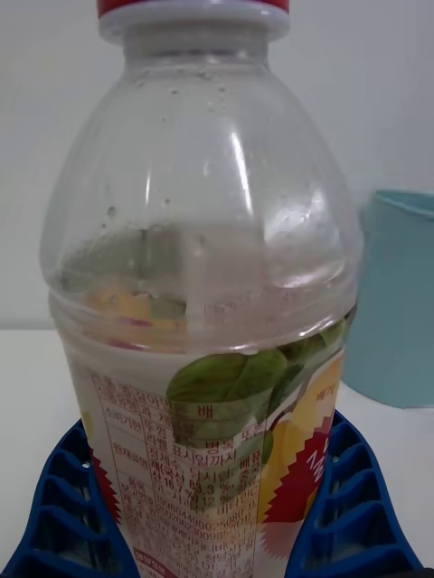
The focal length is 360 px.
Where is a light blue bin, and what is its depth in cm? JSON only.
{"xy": [391, 346], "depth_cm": 39.4}
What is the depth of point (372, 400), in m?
0.43
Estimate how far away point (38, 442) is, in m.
0.32
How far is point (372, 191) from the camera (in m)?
0.46
